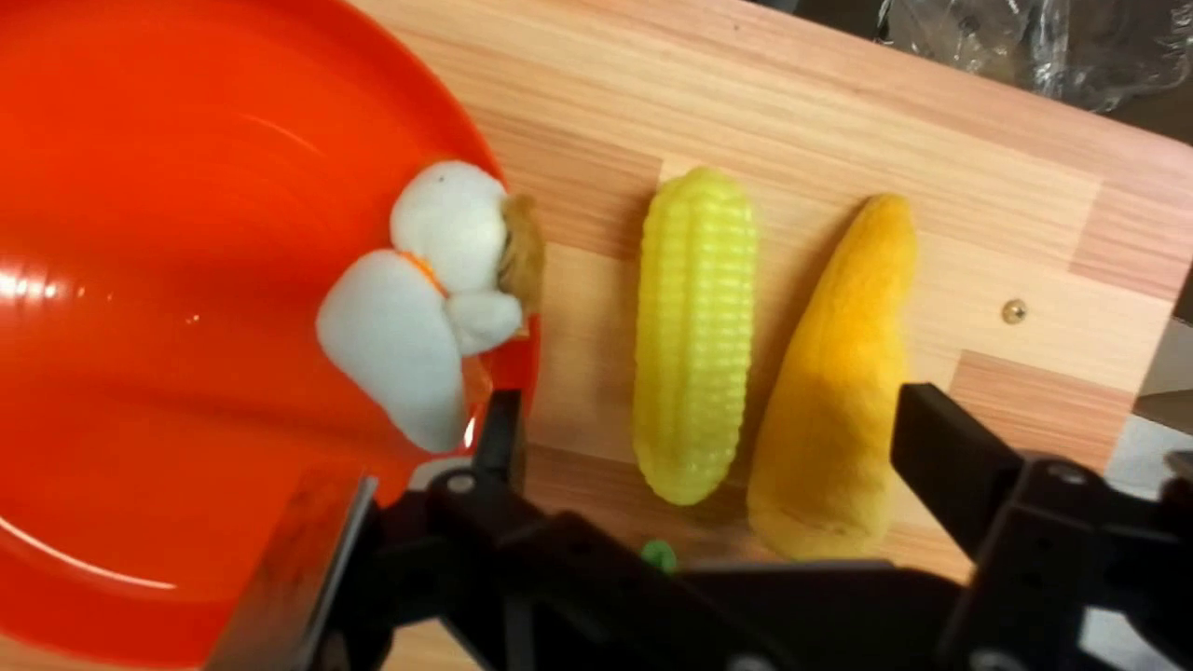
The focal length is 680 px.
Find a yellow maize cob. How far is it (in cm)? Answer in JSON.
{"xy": [702, 236], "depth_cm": 17.9}
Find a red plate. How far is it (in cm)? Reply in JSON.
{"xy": [226, 124], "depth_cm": 18.4}
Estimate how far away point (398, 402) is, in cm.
16.9
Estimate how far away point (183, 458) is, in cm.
20.2
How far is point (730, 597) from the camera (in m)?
0.09
